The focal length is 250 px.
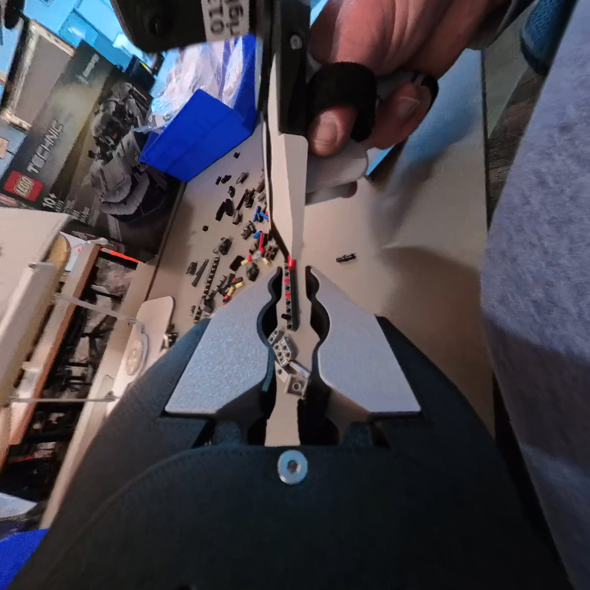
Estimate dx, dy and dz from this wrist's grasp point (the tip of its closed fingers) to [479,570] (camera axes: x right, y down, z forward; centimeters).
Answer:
(2.8, 5.7, -11.4)

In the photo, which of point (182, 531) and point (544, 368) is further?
point (544, 368)

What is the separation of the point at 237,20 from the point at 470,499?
251mm

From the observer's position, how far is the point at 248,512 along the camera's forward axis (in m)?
0.043

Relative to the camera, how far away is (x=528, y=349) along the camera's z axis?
3.68 inches

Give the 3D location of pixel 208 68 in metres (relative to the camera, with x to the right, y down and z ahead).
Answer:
(-0.144, -0.379, 0.413)

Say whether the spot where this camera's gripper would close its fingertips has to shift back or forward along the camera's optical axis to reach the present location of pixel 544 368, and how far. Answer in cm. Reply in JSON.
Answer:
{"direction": "back", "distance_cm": 6.3}

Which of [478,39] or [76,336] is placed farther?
[76,336]

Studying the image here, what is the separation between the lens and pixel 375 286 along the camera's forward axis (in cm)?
19.3

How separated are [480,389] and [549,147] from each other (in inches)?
4.43

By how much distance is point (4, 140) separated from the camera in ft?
9.730

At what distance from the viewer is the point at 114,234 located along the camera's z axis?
0.526 m

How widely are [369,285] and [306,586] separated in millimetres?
177

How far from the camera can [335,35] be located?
0.414 ft

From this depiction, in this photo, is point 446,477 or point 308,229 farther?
point 308,229

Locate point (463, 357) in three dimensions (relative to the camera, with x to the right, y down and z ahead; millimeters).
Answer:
(97, 36, 142)

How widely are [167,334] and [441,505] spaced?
0.400m

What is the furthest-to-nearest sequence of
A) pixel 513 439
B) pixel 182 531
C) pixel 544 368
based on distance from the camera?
pixel 513 439
pixel 544 368
pixel 182 531

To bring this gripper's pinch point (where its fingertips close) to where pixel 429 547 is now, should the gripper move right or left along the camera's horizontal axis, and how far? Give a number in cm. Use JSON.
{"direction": "right", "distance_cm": 2.1}

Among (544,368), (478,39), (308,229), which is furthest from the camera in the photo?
(308,229)

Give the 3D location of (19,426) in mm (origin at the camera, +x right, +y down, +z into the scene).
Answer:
(-1388, 663, 1249)

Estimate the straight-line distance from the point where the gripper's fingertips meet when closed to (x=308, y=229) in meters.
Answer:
0.124

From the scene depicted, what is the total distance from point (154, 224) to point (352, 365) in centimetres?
64.9

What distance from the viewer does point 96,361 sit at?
339.7cm

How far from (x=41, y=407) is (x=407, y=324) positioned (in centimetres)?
222.5

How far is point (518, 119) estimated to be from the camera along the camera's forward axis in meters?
0.170

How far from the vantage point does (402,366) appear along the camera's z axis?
0.245 feet
